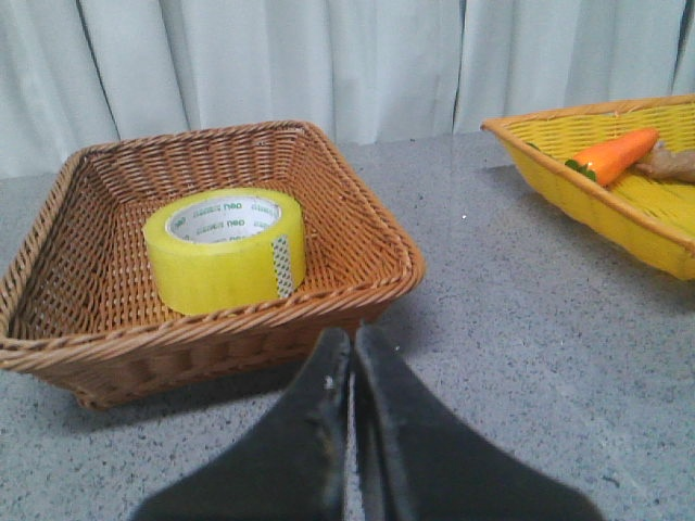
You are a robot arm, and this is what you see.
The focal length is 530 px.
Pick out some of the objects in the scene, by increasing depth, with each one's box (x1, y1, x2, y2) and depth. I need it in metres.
- yellow tape roll: [143, 188, 306, 315], 0.337 m
- yellow basket: [482, 94, 695, 279], 0.356 m
- brown wicker basket: [0, 122, 425, 408], 0.360 m
- orange carrot: [566, 128, 659, 187], 0.510 m
- brown ginger root: [635, 141, 695, 182], 0.537 m
- white curtain: [0, 0, 695, 178], 0.596 m

